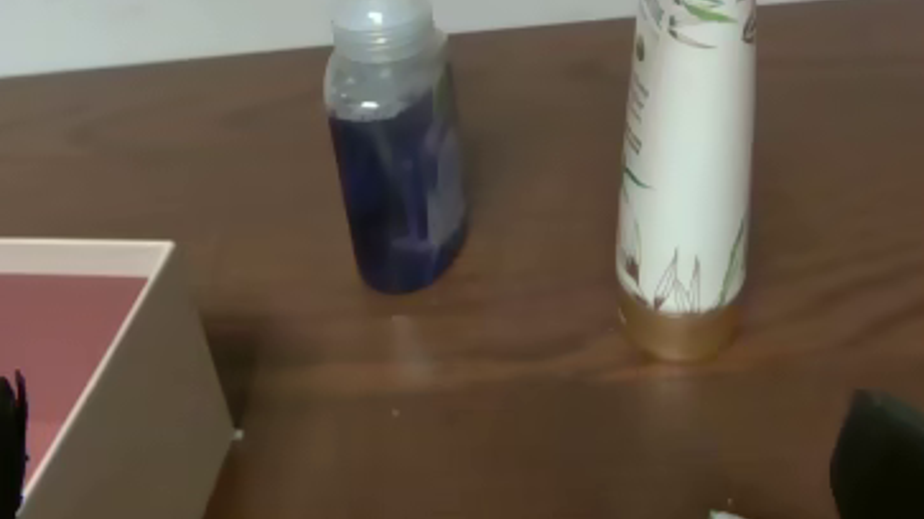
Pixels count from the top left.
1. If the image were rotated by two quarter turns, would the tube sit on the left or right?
left
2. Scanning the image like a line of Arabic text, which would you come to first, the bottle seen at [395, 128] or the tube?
the tube
